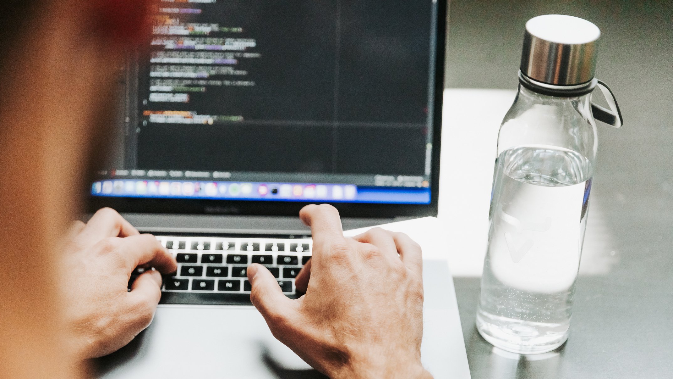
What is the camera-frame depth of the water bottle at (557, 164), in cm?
96.7
